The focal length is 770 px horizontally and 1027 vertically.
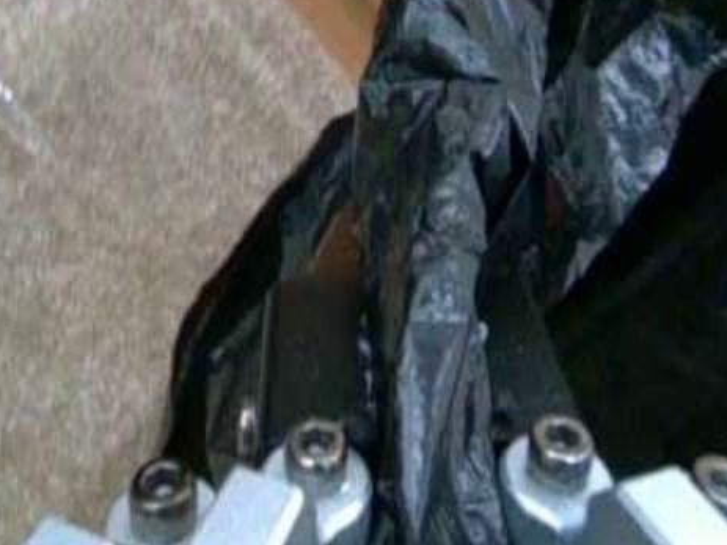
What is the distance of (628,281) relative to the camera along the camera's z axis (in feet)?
0.659

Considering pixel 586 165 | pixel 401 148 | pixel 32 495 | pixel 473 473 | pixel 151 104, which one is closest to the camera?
pixel 473 473

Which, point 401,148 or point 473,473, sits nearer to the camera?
point 473,473

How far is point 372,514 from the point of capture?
95 millimetres

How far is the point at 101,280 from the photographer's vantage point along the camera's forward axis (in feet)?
1.233

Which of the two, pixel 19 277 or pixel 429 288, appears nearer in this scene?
pixel 429 288

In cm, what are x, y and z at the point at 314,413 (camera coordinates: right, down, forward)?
(-0.7, 1.4, 10.0)

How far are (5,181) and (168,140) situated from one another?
9.3cm

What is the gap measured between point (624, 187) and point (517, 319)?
0.074m

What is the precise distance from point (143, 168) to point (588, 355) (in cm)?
27.9

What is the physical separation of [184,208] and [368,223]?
0.316m

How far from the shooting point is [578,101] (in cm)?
17.0

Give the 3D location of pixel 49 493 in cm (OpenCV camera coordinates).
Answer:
(-13.8, 7.2, 32.6)

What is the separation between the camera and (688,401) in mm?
211

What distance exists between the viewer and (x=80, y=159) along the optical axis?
394 millimetres

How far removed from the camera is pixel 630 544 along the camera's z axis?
8.3cm

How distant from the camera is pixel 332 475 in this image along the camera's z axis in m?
0.092

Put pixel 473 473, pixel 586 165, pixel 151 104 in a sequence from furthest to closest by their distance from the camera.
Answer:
pixel 151 104 > pixel 586 165 > pixel 473 473

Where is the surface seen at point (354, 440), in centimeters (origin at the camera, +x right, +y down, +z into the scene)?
(-0.1, 1.6, 9.9)

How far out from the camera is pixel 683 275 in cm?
20.3

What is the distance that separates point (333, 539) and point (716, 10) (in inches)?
5.42

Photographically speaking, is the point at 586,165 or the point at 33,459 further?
the point at 33,459

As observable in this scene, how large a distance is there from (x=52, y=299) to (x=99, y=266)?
0.028m
